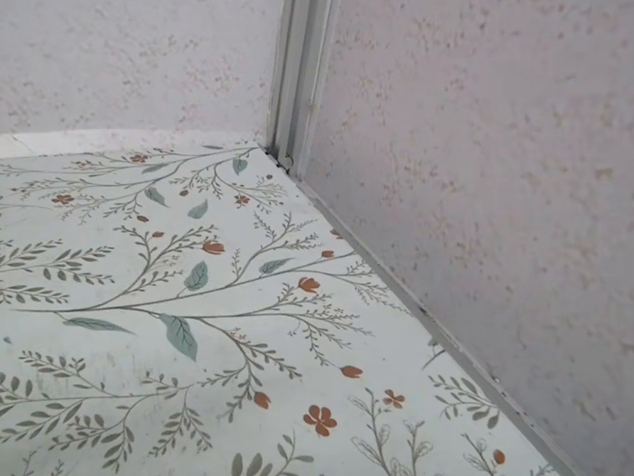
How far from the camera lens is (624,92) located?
11.20 inches

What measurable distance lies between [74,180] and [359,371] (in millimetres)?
274

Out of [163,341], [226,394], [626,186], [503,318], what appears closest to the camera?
[226,394]

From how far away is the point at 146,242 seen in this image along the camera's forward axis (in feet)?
1.08

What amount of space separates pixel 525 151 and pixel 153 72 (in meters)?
0.34

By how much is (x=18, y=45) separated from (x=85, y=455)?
359 millimetres

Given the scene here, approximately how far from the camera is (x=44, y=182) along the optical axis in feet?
1.20

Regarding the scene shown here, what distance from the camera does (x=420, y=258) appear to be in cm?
41.9

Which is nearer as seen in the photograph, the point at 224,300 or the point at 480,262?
the point at 224,300

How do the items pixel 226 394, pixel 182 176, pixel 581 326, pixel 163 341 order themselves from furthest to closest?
1. pixel 182 176
2. pixel 581 326
3. pixel 163 341
4. pixel 226 394

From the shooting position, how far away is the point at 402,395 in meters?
0.27

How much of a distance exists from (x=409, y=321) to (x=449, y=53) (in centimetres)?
18.9

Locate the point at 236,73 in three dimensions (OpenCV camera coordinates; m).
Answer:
(-0.089, -0.161, 0.516)

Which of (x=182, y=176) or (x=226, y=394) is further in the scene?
(x=182, y=176)

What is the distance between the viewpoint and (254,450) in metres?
0.22

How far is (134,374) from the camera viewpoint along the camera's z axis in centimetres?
23.5

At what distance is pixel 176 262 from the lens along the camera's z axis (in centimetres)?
31.7

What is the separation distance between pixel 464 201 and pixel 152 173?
10.12 inches

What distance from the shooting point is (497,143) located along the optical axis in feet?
1.15

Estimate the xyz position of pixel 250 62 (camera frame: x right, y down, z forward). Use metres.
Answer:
(-0.074, -0.171, 0.518)

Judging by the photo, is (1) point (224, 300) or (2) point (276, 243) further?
(2) point (276, 243)

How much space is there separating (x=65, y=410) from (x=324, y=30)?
1.344 feet

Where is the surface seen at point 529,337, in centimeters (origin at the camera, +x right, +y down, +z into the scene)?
(14.0, 6.5, 33.9)
